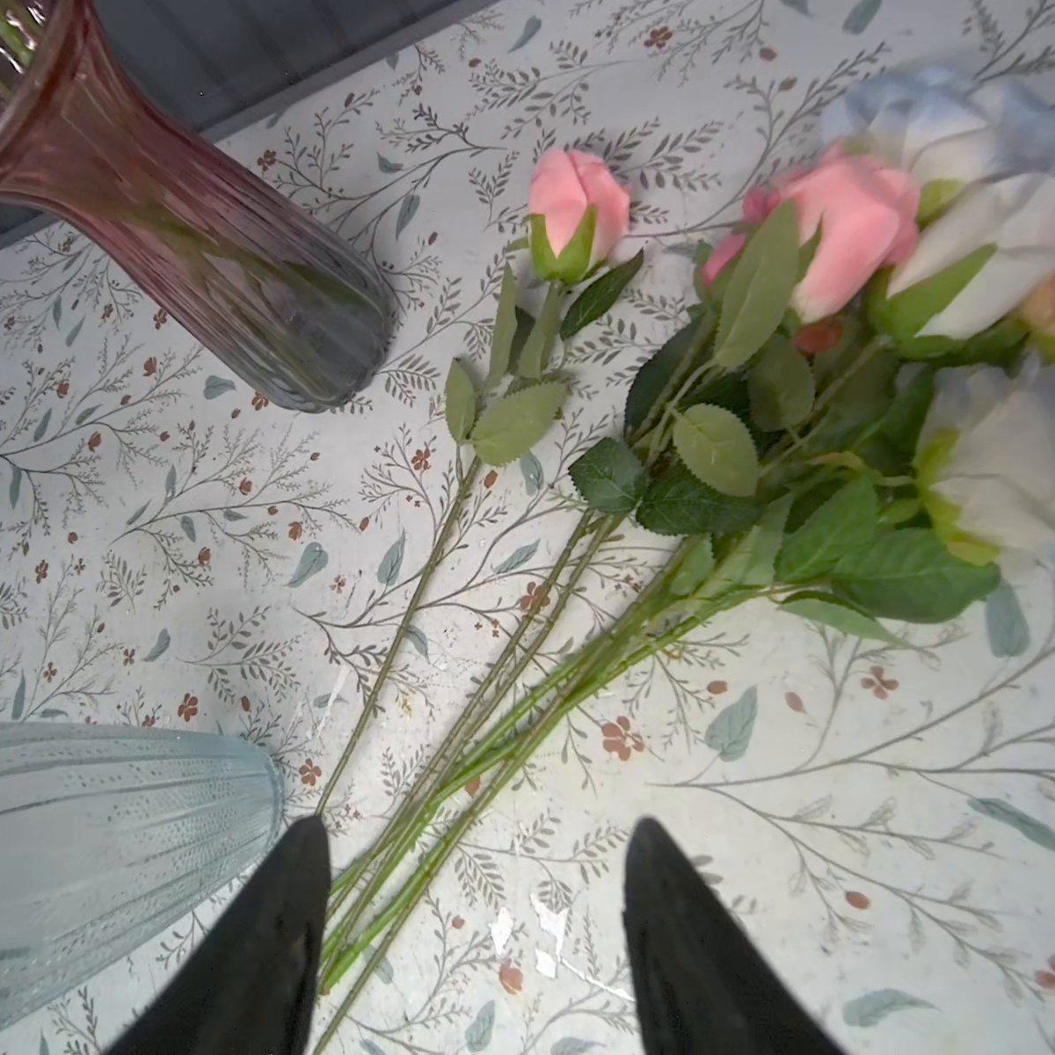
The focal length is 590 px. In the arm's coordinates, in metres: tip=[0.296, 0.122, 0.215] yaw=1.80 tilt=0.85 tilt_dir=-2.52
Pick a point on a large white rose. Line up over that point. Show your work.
Large white rose: at (1031, 477)
Spot straight below the gripper: (644, 755)
Gap right in the image ≈ 0.140 m
Gap up in the image ≈ 0.088 m
Image right, in the arm's axes = (cos(yaw), sin(yaw)) = (cos(1.80), sin(1.80)) = (-0.227, 0.974)
Image up, in the arm's axes = (-sin(yaw), cos(yaw)) = (-0.974, -0.227)
Move = gap right × image right + gap up × image up = 0.140 × (-0.227, 0.974) + 0.088 × (-0.974, -0.227) = (-0.117, 0.116) m
Goal = tip + move = (0.296, 0.122) + (-0.117, 0.116) = (0.179, 0.238) m
Length of the move = √((-0.117)² + 0.116²) = 0.165 m
Lined up before the move (within 0.02 m)? 0.165 ≥ 0.02, so no
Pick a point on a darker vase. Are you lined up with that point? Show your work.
Darker vase: at (264, 283)
Spot straight below the gripper: (644, 755)
Gap right in the image ≈ -0.153 m
Gap up in the image ≈ 0.211 m
Image right, in the arm's axes = (cos(yaw), sin(yaw)) = (cos(1.80), sin(1.80)) = (-0.227, 0.974)
Image up, in the arm's axes = (-sin(yaw), cos(yaw)) = (-0.974, -0.227)
Move = gap right × image right + gap up × image up = -0.153 × (-0.227, 0.974) + 0.211 × (-0.974, -0.227) = (-0.171, -0.197) m
Goal = tip + move = (0.296, 0.122) + (-0.171, -0.197) = (0.125, -0.075) m
Length of the move = √((-0.171)² + (-0.197)²) = 0.261 m
Lined up (within 0.02 m)? 0.261 ≥ 0.02, so no
